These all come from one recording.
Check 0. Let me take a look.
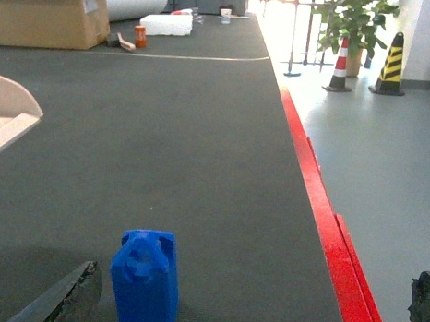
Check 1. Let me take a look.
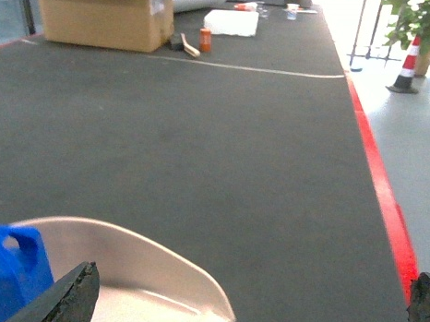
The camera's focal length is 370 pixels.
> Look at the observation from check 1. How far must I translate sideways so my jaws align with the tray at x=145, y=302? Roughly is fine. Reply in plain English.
With respect to the gripper tips, the lateral displacement of the tray at x=145, y=302 is 65 millimeters left.
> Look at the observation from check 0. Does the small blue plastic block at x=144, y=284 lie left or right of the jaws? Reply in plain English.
To grasp the small blue plastic block at x=144, y=284, the jaws have to slide left.
